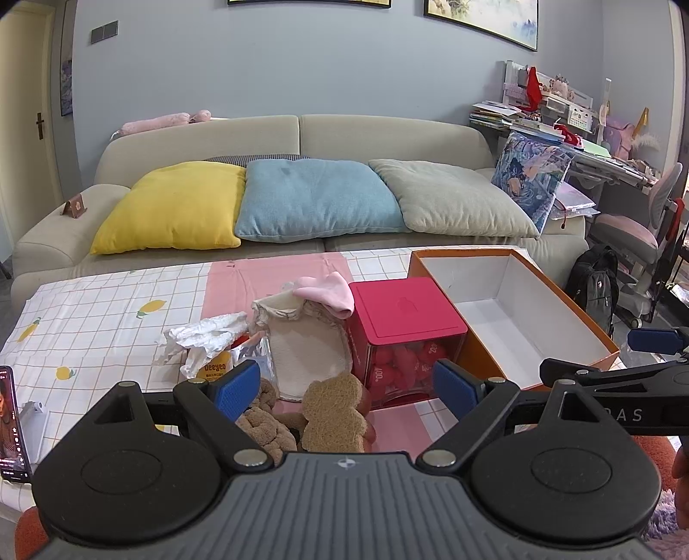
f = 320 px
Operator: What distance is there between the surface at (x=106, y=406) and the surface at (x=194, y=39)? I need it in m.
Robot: I'd say 1.681 m.
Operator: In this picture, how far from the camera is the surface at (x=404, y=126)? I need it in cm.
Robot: 136.4 cm or so.
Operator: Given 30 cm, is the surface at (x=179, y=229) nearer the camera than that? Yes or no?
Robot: No.
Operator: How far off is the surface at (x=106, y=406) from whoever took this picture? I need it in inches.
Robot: 2.8 in from the camera.
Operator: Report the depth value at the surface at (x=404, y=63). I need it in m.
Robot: Somewhere near 1.321 m.
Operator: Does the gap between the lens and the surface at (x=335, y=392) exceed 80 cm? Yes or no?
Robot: No.
